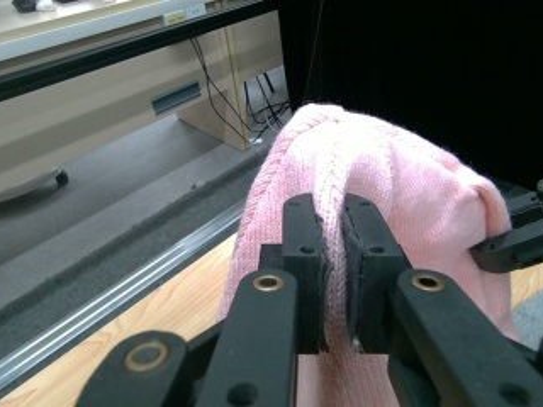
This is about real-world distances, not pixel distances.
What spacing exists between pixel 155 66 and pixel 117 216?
23.70 inches

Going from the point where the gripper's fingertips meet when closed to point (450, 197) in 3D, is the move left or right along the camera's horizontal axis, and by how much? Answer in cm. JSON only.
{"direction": "right", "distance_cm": 7.0}

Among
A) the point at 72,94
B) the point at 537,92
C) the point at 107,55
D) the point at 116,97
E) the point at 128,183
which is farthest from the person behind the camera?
the point at 128,183

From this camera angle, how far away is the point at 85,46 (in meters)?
1.12

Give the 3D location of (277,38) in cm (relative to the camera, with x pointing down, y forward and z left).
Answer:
(-75.1, 166.6, -2.9)

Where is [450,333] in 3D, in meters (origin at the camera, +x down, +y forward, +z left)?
(0.020, 0.056, -0.028)

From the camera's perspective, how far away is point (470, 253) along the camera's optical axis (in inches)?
7.33

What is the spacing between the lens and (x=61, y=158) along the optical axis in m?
1.24

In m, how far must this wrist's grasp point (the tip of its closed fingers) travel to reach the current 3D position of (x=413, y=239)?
0.08

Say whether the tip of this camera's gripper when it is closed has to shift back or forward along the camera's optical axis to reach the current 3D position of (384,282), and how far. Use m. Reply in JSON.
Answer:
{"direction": "back", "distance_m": 0.034}

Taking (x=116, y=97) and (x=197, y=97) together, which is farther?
(x=197, y=97)

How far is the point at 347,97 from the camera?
147.3 centimetres

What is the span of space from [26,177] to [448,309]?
1389 mm

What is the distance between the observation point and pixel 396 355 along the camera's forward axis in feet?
0.24

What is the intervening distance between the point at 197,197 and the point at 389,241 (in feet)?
4.93

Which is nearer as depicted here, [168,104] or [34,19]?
[34,19]

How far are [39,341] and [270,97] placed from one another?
1.62 m

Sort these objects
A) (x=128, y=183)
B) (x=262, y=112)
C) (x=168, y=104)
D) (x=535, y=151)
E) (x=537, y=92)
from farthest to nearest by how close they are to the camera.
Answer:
1. (x=262, y=112)
2. (x=128, y=183)
3. (x=168, y=104)
4. (x=535, y=151)
5. (x=537, y=92)

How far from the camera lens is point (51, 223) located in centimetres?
151.3

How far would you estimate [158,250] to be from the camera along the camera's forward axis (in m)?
1.34

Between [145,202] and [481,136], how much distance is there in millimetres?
1276

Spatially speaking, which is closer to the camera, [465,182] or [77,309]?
[465,182]

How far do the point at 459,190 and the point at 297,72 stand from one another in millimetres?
1357

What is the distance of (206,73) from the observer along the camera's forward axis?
1488 millimetres

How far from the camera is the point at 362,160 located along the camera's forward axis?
0.424 ft

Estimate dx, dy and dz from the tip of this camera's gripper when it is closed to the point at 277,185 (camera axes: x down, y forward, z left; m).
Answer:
(-0.014, 0.020, 0.013)

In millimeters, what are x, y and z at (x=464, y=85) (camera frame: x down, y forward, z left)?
(-359, 1088, -587)
